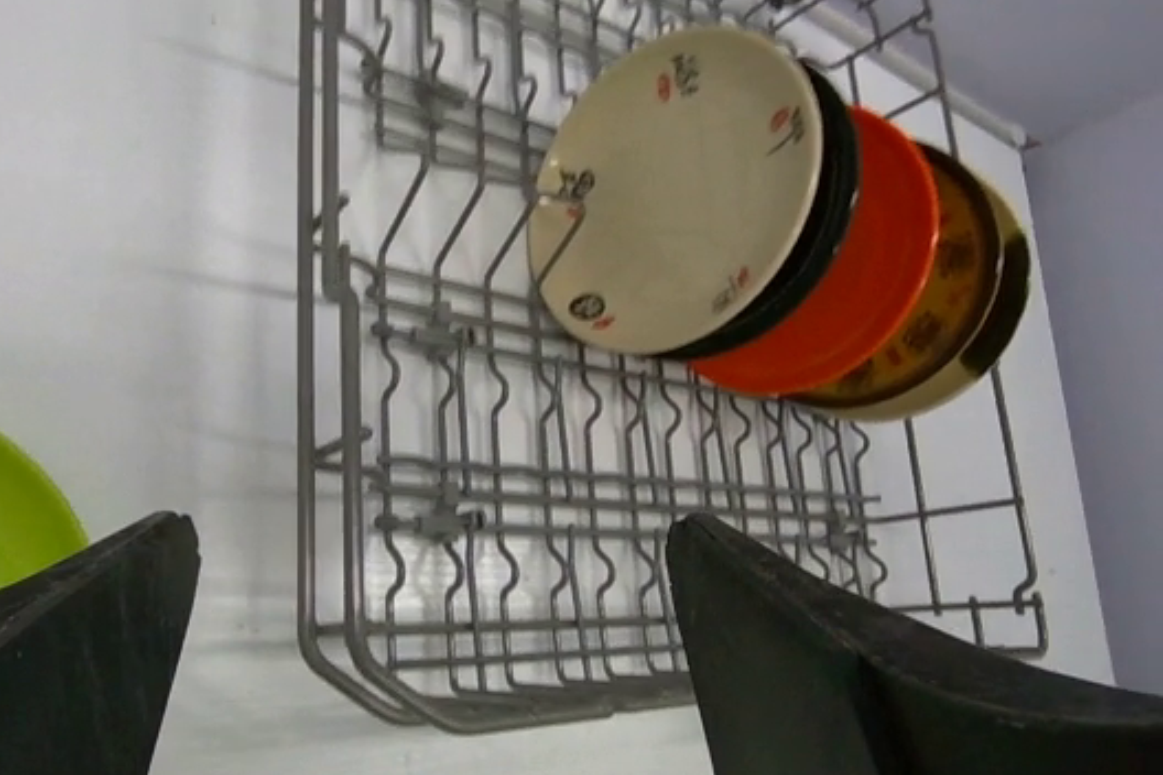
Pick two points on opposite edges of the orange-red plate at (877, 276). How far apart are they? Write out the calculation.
Real size: about 12.9 cm
Edges: (766, 394), (918, 149)
Apparent size = sqrt((918 - 766)^2 + (394 - 149)^2) = 288 px
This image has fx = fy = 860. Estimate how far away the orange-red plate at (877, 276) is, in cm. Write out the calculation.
Depth = focal length * real size / apparent size = 860 * 12.9 / 288 = 38.5 cm
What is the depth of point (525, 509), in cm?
39.5
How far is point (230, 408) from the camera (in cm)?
33.1
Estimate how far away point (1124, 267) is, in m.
0.79
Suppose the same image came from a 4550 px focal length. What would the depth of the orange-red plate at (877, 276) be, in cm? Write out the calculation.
Depth = focal length * real size / apparent size = 4550 * 12.9 / 288 = 203.8 cm
